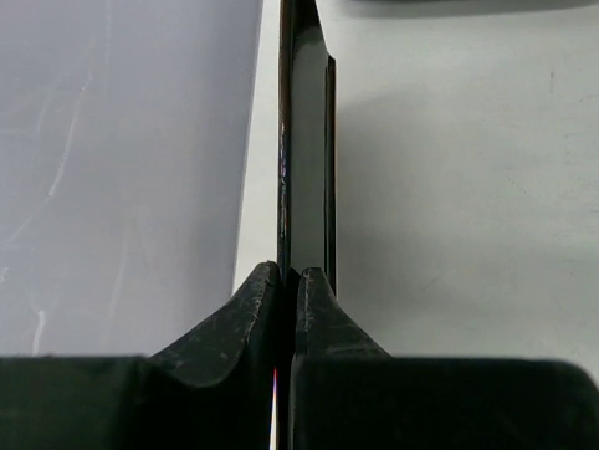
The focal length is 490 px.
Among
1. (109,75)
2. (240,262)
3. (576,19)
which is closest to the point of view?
(576,19)

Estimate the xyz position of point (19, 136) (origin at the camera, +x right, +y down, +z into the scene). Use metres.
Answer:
(-0.172, -0.055, 0.300)

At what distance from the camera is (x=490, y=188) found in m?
0.294

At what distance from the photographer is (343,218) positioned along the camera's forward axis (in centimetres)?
35.3

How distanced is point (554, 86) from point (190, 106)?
27.4 cm

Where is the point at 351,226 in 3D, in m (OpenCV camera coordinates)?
(0.037, 0.001, 0.349)

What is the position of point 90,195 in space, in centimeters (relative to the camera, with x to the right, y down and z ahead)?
(-14.6, -2.0, 34.1)

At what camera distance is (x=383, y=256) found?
33.3cm

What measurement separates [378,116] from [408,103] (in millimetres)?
23

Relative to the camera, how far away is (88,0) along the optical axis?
12.99 inches

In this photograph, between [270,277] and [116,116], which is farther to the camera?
[116,116]

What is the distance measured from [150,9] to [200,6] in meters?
0.054

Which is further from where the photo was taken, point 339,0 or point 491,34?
point 339,0

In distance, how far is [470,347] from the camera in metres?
0.296

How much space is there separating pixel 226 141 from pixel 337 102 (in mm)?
128

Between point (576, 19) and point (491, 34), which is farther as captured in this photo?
point (491, 34)

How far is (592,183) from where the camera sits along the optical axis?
262mm

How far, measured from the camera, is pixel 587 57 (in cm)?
26.6

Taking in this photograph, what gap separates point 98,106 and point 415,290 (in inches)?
9.89

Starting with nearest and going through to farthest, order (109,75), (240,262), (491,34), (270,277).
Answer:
(270,277) → (491,34) → (109,75) → (240,262)

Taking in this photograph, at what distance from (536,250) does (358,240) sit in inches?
4.58

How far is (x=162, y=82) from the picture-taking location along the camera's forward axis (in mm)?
383

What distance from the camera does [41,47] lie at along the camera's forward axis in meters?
0.307
